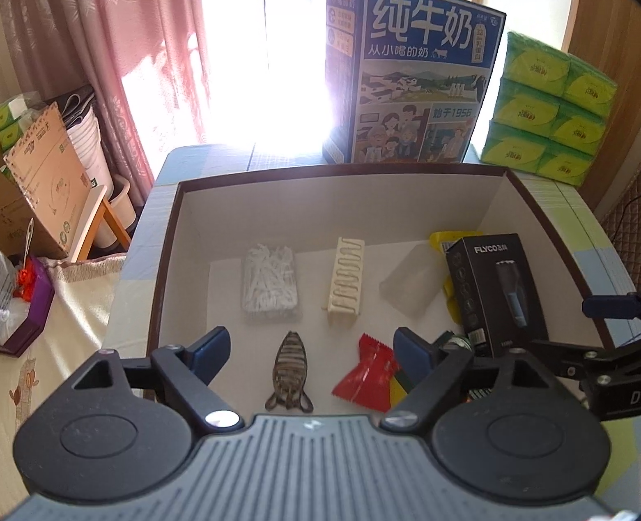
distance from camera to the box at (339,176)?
27.2 cm

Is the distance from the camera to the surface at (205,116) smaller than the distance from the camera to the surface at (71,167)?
No

